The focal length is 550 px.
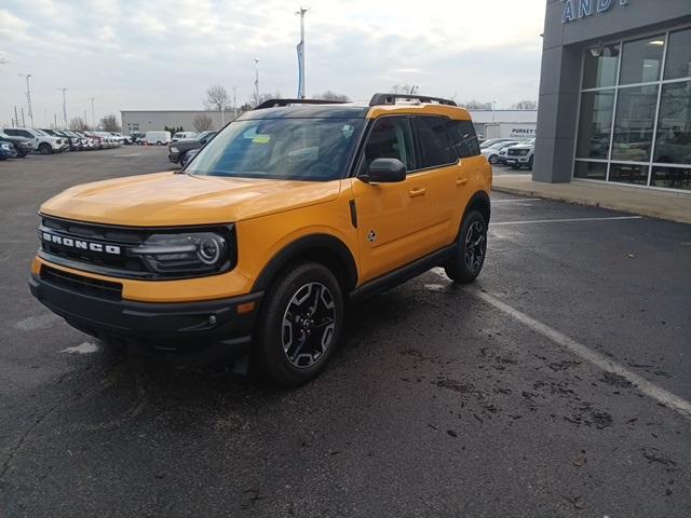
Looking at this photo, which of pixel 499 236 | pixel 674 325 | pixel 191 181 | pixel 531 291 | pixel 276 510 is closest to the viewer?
pixel 276 510

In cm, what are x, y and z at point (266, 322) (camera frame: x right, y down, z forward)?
(-48, 38, 331)

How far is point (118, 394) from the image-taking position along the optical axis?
3.55m

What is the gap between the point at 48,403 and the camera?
11.3ft

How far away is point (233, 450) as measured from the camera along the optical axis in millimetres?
2973

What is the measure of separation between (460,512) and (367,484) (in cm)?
46

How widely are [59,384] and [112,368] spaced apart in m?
0.35

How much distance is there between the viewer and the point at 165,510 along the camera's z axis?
250 cm

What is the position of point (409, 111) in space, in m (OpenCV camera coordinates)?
(0.57, -1.32, 4.91)

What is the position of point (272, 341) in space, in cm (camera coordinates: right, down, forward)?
(-45, 50, 336)

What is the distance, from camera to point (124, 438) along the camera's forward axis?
307 centimetres

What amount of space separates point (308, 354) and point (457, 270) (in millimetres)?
2722

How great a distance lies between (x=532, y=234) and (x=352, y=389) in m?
6.66

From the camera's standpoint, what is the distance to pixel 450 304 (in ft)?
17.9

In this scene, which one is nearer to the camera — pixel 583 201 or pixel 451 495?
pixel 451 495

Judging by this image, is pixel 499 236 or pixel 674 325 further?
pixel 499 236

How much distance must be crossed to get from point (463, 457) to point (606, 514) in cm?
71

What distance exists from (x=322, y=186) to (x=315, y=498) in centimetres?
204

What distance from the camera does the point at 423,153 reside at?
5031 millimetres

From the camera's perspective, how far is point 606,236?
920 cm

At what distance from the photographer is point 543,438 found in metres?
3.07

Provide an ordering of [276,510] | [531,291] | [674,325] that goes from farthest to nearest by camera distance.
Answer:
[531,291] → [674,325] → [276,510]

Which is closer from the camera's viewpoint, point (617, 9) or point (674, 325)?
point (674, 325)
